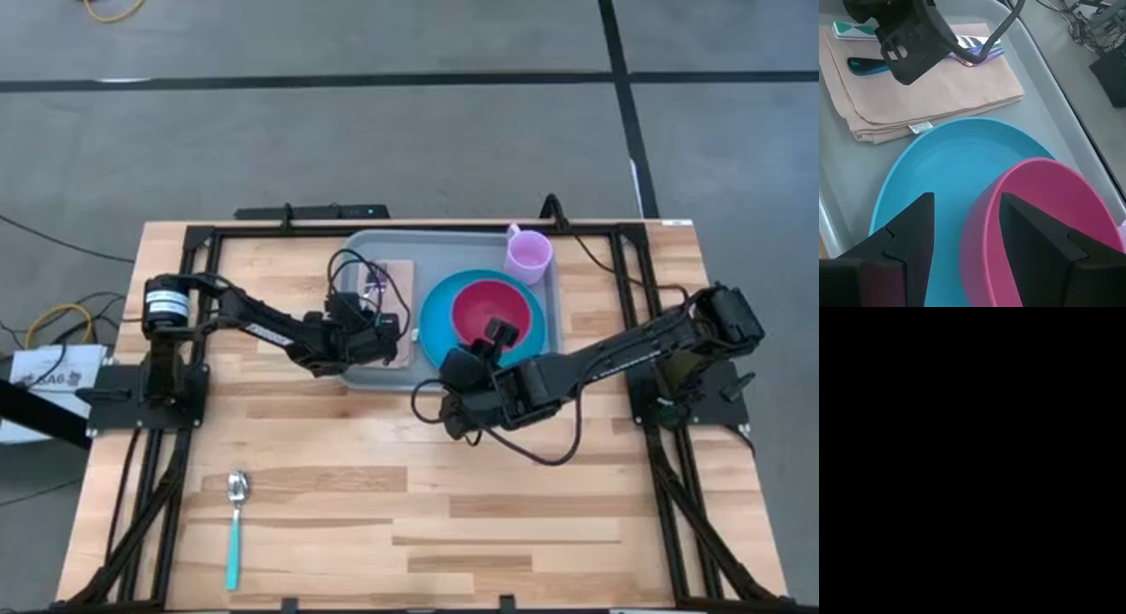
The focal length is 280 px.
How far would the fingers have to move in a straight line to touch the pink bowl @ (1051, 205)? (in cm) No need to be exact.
16
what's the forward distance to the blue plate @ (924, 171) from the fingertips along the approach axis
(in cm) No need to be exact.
13
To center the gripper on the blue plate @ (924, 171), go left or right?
left
